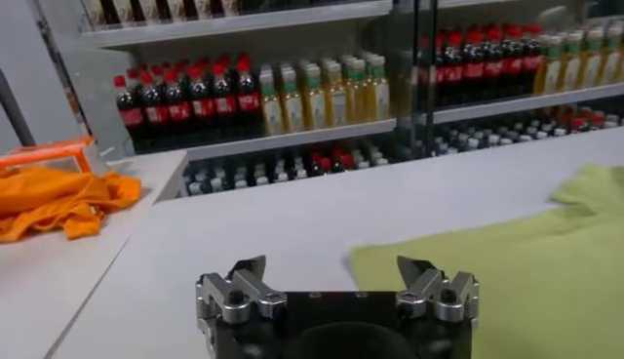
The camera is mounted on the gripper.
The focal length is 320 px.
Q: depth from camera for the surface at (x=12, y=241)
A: 47.5 centimeters
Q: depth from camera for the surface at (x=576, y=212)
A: 39.3 centimeters
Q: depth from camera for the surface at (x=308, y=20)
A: 91.6 centimeters
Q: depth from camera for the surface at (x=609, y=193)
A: 42.0 centimeters
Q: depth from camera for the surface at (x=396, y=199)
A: 46.6 centimeters
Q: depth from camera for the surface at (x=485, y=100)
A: 111.2 centimeters
